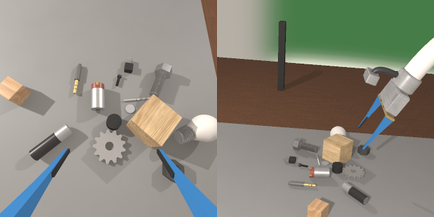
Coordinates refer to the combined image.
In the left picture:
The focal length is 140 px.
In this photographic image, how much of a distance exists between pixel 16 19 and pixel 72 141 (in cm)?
30.7

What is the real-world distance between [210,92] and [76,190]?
0.337 metres

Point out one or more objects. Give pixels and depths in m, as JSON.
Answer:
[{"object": "cap", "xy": [114, 122], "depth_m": 0.243}, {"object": "battery", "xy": [50, 142], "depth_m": 0.227}, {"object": "gear", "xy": [107, 153], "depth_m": 0.239}, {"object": "bolt", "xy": [118, 79], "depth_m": 0.282}, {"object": "coin", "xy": [130, 108], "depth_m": 0.271}, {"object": "block", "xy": [153, 122], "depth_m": 0.207}]

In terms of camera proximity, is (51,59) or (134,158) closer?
(134,158)

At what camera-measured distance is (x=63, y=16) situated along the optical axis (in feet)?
1.084

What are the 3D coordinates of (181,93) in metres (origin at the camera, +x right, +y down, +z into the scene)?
(0.160, -0.033, 0.290)

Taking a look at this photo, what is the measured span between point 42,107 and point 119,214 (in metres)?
0.228

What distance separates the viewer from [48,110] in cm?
26.3

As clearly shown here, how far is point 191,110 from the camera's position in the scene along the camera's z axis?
28.0cm

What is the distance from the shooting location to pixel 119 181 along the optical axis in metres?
0.234

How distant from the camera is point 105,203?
0.735 feet

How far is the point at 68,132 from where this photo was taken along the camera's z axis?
23.6cm

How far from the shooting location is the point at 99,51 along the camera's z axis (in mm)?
309

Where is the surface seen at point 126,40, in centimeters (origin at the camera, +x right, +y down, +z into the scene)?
(4.4, -16.2, 32.2)

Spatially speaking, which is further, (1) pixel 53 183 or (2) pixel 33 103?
(2) pixel 33 103

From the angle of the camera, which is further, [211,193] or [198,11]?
[198,11]

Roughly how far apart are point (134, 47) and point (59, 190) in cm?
32.4

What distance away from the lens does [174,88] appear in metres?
0.293
